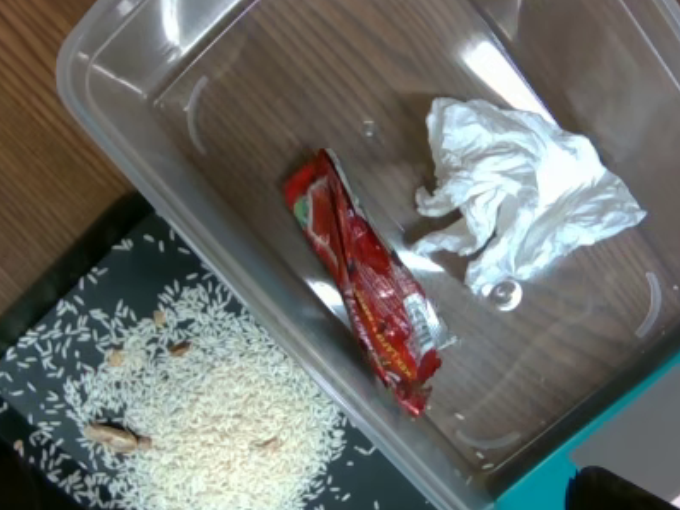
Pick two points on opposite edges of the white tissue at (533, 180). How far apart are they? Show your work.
Real size ≈ 7.9 cm
Endpoints: (519, 278), (543, 118)
Apparent size = √((543 - 519)² + (278 - 118)²) = 162 px
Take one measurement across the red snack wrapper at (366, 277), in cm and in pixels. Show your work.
Real size ≈ 13.0 cm
Endpoints: (302, 167), (426, 379)
Apparent size = √((426 - 302)² + (379 - 167)²) = 246 px
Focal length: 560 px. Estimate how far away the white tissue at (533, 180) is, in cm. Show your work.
Distance from the camera = focal length × real size / apparent size = 560 × 7.9 / 162 = 27.3 cm
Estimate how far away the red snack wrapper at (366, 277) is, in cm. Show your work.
Distance from the camera = focal length × real size / apparent size = 560 × 13.0 / 246 = 29.6 cm
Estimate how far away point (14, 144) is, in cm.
28.2
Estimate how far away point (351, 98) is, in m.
0.286
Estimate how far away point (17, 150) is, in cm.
28.2
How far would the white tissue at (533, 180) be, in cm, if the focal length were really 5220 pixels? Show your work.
Distance from the camera = focal length × real size / apparent size = 5220 × 7.9 / 162 = 254.6 cm
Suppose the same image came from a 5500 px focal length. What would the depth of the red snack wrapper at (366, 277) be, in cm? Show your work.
Distance from the camera = focal length × real size / apparent size = 5500 × 13.0 / 246 = 290.7 cm
